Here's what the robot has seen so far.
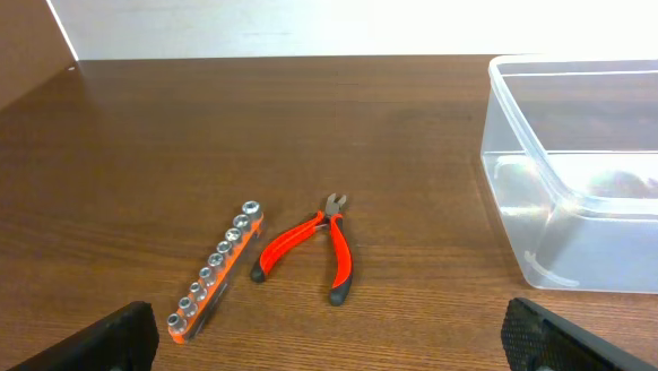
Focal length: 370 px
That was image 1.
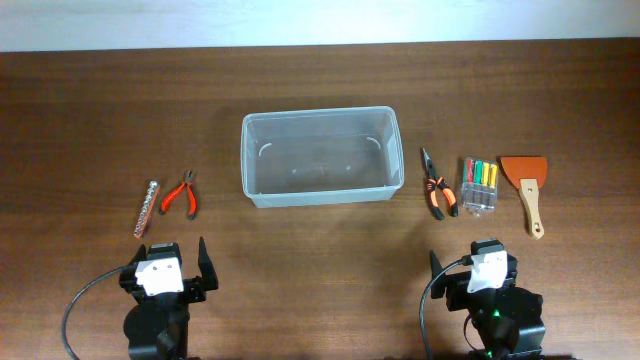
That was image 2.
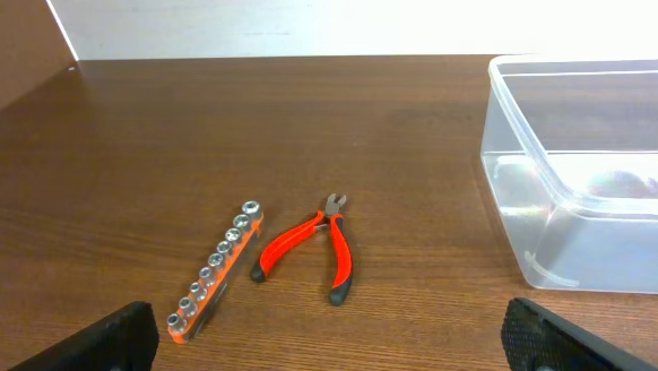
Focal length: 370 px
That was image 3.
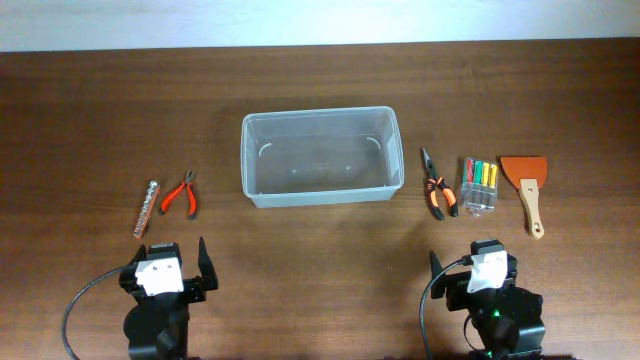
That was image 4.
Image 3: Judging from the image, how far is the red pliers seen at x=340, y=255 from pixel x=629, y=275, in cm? 19.3 cm.
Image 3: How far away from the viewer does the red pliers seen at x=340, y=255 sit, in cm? 27.9 cm.
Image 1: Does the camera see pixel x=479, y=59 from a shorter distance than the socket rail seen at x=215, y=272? No.
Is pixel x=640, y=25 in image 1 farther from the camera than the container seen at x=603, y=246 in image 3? Yes.
